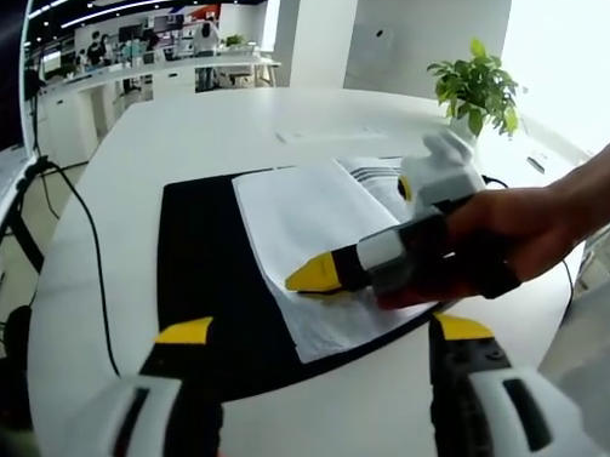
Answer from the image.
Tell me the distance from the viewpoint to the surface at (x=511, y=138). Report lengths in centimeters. 96.5 cm
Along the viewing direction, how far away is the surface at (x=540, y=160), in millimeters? 787 mm
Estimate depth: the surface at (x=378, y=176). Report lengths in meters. 0.410 m
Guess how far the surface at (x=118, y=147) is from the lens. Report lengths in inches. 18.0 in
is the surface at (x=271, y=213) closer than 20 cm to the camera no
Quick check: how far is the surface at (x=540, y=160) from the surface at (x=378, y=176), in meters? 1.071 m
